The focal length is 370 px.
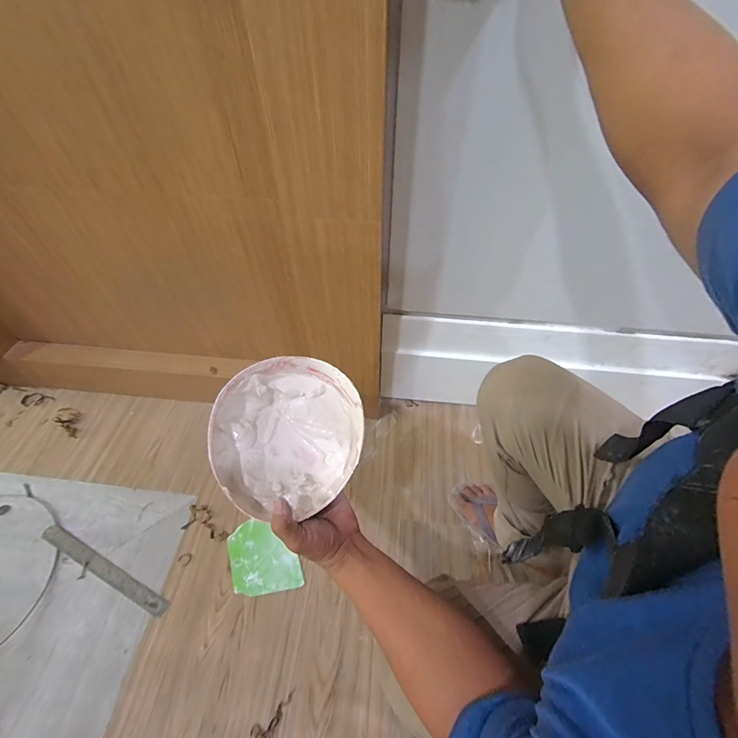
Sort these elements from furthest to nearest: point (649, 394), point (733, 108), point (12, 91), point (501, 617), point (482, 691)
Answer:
point (649, 394) → point (12, 91) → point (501, 617) → point (482, 691) → point (733, 108)

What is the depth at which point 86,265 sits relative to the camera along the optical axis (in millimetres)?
718

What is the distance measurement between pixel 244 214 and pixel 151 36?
8.94 inches

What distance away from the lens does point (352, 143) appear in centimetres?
45.3

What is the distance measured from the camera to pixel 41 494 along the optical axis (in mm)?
826

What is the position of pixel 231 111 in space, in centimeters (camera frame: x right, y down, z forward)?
(-18.2, -34.1, 49.3)

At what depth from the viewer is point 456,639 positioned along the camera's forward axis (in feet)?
1.258

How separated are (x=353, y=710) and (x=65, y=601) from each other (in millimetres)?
570

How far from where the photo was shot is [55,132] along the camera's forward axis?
528 mm

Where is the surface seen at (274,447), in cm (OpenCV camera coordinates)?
(-13.1, 10.9, 51.3)

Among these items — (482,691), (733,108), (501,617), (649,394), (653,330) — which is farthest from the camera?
(649,394)

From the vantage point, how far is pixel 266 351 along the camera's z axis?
0.866 metres

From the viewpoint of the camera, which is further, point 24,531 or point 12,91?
point 24,531

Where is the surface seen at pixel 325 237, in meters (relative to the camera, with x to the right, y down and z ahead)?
(-0.065, -0.197, 0.554)

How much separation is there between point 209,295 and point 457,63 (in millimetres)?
572

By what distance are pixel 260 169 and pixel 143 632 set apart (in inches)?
33.35

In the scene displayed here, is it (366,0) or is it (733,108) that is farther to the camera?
(366,0)

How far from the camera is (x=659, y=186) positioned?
12.76 inches

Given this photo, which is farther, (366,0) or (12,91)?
(12,91)

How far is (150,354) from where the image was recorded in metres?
0.917

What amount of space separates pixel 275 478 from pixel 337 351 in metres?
0.330

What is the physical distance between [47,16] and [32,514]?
34.64 inches

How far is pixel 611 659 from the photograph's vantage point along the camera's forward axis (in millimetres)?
219
